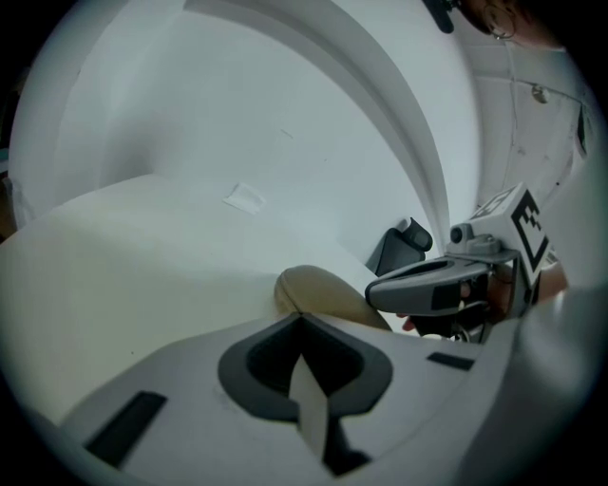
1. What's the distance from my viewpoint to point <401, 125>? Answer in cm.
53.0 centimetres
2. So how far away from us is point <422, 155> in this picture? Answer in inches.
25.0 inches
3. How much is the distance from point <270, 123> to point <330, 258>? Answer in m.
0.472 metres
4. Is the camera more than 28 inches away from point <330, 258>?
no
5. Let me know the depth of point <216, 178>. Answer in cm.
38.8 centimetres
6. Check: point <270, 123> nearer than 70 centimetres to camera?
yes
